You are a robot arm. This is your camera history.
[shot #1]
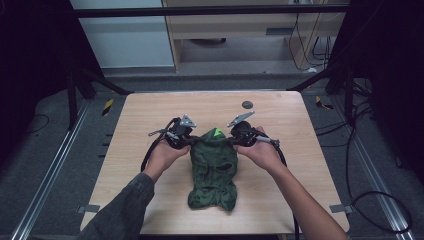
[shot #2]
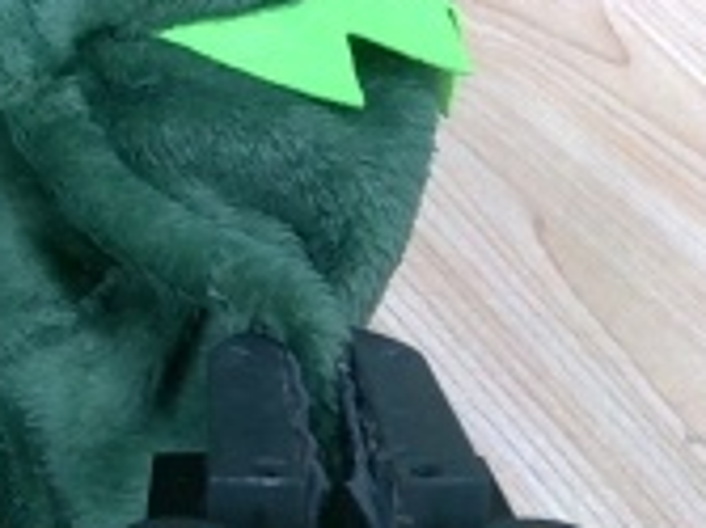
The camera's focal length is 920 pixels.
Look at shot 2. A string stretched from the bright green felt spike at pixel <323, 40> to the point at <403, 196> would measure 2 centimeters.
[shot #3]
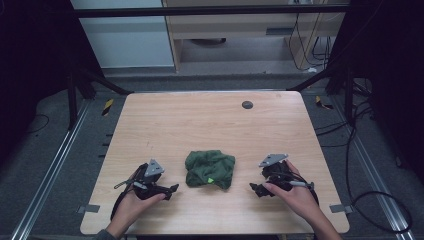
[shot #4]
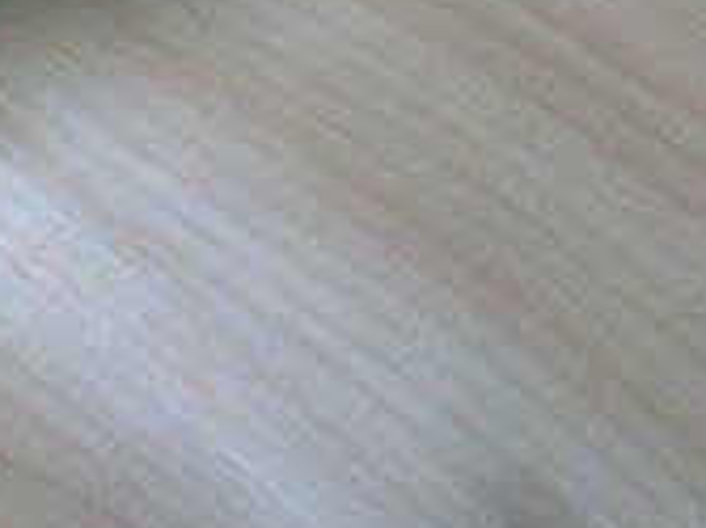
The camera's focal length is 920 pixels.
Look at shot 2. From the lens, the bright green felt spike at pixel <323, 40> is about 10 centimeters away.
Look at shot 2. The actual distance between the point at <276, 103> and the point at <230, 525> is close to 4 centimeters.
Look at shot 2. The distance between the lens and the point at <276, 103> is 9 centimeters.
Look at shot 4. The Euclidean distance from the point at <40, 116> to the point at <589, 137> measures 8 centimeters.
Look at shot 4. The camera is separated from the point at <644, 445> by 13 centimeters.
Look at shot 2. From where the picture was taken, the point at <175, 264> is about 9 centimeters away.
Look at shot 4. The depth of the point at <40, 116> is 14 centimeters.
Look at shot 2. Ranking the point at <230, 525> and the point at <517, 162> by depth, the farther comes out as the point at <517, 162>.
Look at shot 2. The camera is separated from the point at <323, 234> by 9 centimeters.
